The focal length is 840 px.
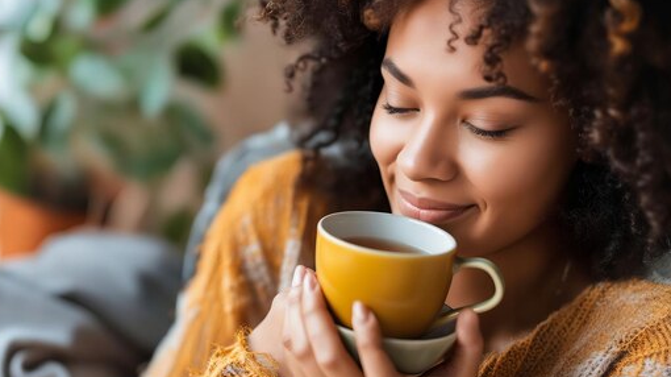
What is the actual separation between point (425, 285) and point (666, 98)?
240 mm

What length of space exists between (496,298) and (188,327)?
1.50ft

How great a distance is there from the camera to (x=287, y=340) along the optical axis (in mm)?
685

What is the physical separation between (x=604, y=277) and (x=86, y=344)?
70 centimetres

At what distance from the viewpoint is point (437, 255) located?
63 cm

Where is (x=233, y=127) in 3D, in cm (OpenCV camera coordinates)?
(-23, -14, 192)

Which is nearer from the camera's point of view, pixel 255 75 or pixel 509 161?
pixel 509 161

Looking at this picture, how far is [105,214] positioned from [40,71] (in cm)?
39

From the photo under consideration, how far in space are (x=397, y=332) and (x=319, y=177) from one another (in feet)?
1.28

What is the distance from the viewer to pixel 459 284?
0.87 metres

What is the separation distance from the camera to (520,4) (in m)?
0.64

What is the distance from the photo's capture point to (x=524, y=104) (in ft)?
2.28

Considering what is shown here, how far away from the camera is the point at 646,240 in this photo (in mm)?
796

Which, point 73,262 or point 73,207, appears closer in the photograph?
point 73,262

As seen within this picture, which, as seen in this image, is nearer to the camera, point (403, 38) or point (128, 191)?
point (403, 38)

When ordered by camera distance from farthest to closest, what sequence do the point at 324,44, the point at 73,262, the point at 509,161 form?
the point at 73,262 → the point at 324,44 → the point at 509,161

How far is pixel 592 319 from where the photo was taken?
838 mm

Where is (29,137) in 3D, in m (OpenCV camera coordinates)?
(-0.58, -0.10, 1.56)

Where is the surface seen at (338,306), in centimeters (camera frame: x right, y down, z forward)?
(0, 9, 65)

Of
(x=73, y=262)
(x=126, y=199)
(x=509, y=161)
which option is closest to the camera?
(x=509, y=161)

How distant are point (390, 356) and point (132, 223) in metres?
1.20

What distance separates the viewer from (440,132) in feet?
2.32

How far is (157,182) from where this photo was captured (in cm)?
165
